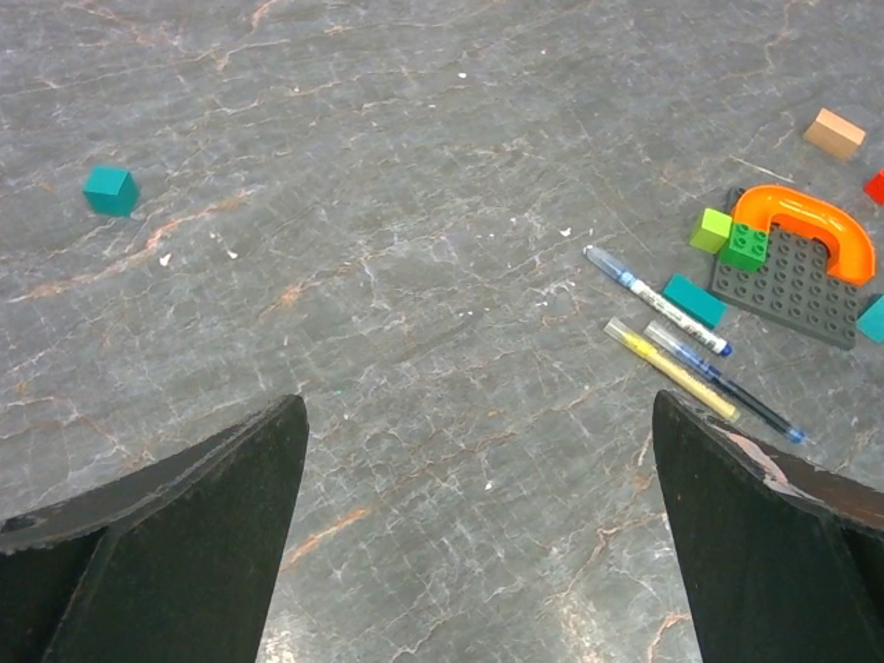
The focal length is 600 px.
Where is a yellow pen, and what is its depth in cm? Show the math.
Location: (616, 330)
Edges: (608, 323), (736, 416)
Apparent size = √((736 − 608)² + (416 − 323)²) = 158 px
Real size ≈ 11.7 cm
Distance from the camera = focal length × real size / apparent size = 600 × 11.7 / 158 = 44.4 cm
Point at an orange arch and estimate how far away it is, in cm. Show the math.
Location: (771, 206)
Edges: (746, 192), (874, 264)
Apparent size = √((874 − 746)² + (264 − 192)²) = 147 px
Real size ≈ 12.5 cm
Distance from the camera = focal length × real size / apparent size = 600 × 12.5 / 147 = 51.0 cm
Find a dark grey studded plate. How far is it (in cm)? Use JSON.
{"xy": [788, 290], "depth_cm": 50.1}
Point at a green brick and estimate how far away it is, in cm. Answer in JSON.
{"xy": [710, 235], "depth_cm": 50.4}
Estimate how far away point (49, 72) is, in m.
0.503
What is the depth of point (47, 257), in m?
0.423
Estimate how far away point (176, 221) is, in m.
0.453
